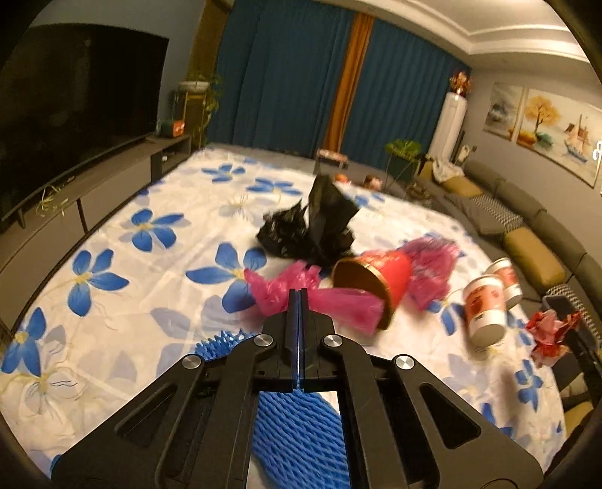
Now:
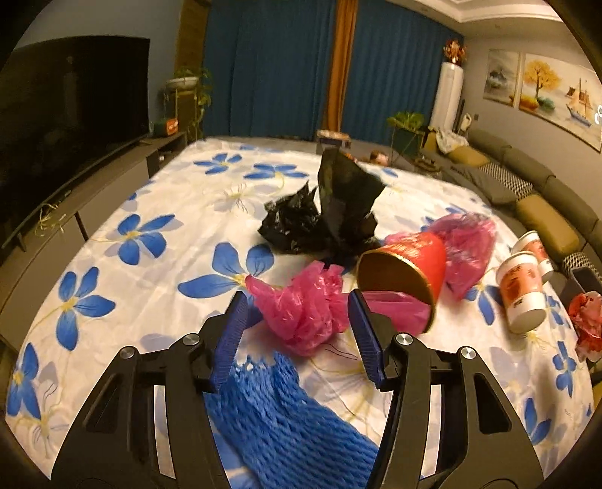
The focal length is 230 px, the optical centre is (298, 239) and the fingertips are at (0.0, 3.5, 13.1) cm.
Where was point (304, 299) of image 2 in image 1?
[288, 288]
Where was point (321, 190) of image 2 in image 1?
[310, 208]
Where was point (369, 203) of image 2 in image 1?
[345, 222]
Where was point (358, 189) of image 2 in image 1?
[338, 210]
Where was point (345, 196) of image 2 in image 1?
[327, 215]
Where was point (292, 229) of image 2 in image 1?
[284, 238]
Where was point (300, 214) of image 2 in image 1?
[292, 226]
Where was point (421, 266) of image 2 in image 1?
[384, 275]
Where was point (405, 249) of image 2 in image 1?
[373, 260]
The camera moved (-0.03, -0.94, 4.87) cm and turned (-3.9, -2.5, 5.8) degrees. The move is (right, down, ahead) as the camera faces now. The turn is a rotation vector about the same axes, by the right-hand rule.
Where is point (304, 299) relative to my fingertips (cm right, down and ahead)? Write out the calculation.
Match in image 1: (288, 288)
Lens distortion: small
Corrected for the turn = (288, 288) rotated by (3.9, 2.5, -5.8) degrees = (302, 272)
Disparity in y = 272 − 299 = -27 px
Pixels from centre = 272 − 239 = 33 px
Depth = (focal length × move down − pixels from centre × move ahead) / disparity = (230 × (-0.94) − 33 × 4.87) / (-27) = (-216.2 − 160.71) / (-27) = -376.91 / (-27) = 14.0 cm
Right of the camera = (x − centre x) × depth / focal length = (304 − 298) × 14.0 / 230 = 0.4 cm
Down from the camera = (y − centre y) × depth / focal length = (299 − 239) × 14.0 / 230 = 3.7 cm
Offset = (right, down, depth) − fingertips = (0.4, 3.7, 14.0) − (0.0, 3.5, 13.1) = (0.4, 0.2, 0.9) cm
Between the fingers? maybe
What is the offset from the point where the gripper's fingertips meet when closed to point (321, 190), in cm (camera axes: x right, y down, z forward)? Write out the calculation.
Match in image 1: (310, 208)
Lens distortion: small
Corrected for the turn = (310, 208) rotated by (3.9, 2.5, -5.8) degrees = (316, 190)
Disparity in x = 316 − 321 = -5 px, too small to triangulate
Depth ≈ 18.1 cm
Right of the camera = (x − centre x) × depth / focal length = (321 − 298) × 18.1 / 230 = 1.8 cm
Down from the camera = (y − centre y) × depth / focal length = (190 − 239) × 18.1 / 230 = -3.9 cm
Offset = (right, down, depth) − fingertips = (1.8, -3.9, 18.1) − (0.0, 3.5, 13.1) = (1.8, -7.4, 5.0) cm
Between the fingers? no
